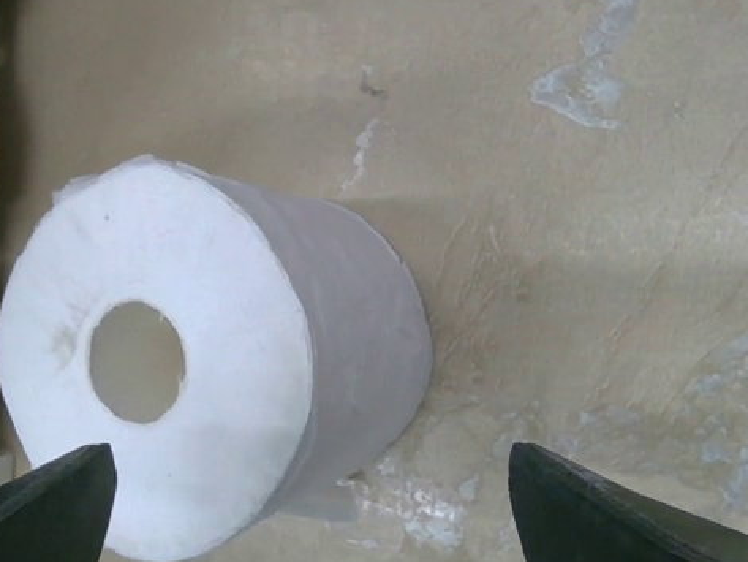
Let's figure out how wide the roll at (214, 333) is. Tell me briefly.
Maybe 13.8 cm.
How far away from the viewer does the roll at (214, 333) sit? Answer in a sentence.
The roll at (214, 333) sits about 18.3 cm away.
